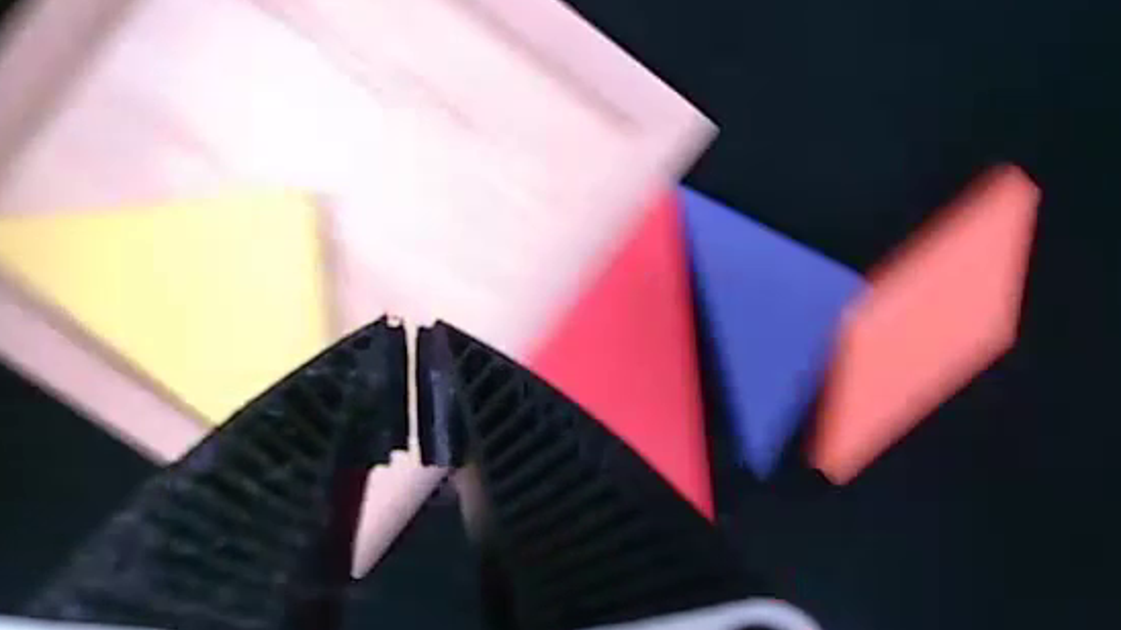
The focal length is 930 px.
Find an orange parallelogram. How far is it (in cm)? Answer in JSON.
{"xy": [925, 322], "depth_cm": 20.5}
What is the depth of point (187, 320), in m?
0.19
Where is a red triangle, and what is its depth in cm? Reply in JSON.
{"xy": [637, 342], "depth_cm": 20.2}
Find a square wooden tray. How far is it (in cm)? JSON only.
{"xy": [645, 117], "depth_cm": 19.7}
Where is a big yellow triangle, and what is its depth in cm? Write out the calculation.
Pixel: (174, 287)
Edges: (140, 204), (160, 395)
Size in pixels = √((160 - 140)² + (395 - 204)²) = 192 px
Physical size ≈ 4.0 cm
Distance from the camera = focal length · physical size / size in pixels = 930 · 4.0 / 192 = 19.4 cm
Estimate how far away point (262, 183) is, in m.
0.19
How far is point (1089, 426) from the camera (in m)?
0.21
